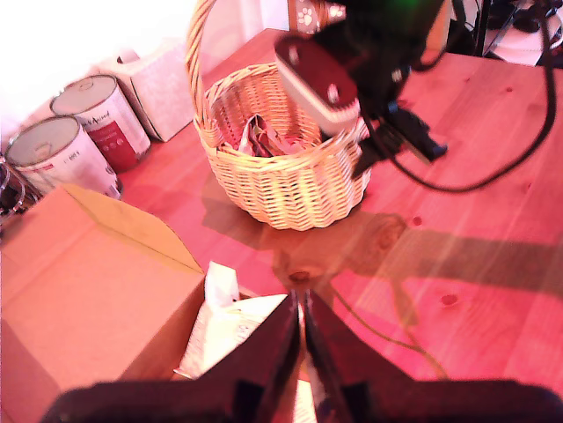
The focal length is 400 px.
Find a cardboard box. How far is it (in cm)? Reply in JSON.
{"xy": [153, 81], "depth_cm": 60.5}
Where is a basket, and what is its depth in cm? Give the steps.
Location: (305, 189)
Edges: (187, 71), (352, 206)
Apparent size = sqrt((352 - 187)**2 + (206 - 71)**2) = 213 px
Actual size ~ 22.1 cm
Depth = focal length * actual size / apparent size = 400 * 22.1 / 213 = 41.5 cm
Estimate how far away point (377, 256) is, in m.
0.438
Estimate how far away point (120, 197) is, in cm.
59.3
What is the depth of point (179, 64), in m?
0.629
